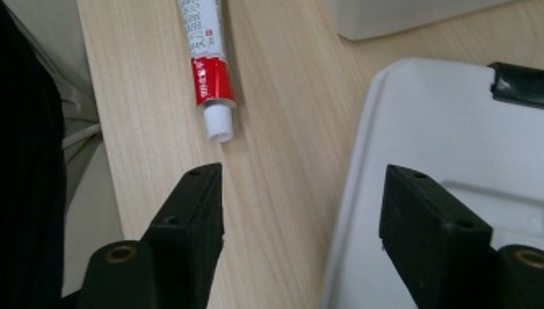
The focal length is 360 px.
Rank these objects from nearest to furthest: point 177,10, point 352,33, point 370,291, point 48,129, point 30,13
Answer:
1. point 370,291
2. point 352,33
3. point 177,10
4. point 48,129
5. point 30,13

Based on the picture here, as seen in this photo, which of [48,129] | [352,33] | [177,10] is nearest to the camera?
[352,33]

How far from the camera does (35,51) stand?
0.327 m

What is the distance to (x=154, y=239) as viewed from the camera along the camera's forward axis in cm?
7.1

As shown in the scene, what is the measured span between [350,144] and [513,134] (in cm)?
7.6

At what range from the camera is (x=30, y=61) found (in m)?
0.306

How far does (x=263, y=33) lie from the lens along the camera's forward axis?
0.720 ft

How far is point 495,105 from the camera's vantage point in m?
0.169

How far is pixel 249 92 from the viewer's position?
210 millimetres

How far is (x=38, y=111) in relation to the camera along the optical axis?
0.288 m

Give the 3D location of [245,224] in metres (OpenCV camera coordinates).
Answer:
(-0.014, 0.038, 0.190)

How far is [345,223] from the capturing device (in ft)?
0.575

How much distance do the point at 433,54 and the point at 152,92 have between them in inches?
6.58

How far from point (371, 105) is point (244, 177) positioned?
0.255 feet

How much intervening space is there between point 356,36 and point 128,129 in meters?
0.143

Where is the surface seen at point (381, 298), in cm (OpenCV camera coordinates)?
(4.7, 6.2, 15.1)

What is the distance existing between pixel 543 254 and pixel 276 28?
187 millimetres

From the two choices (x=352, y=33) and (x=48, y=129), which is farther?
(x=48, y=129)

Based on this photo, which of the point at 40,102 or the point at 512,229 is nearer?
the point at 512,229

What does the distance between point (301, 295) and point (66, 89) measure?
0.285m

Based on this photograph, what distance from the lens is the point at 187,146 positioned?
0.204 meters

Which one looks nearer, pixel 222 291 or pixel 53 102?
pixel 222 291

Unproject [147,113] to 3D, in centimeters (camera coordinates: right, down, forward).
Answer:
(-7.4, -2.4, 21.0)
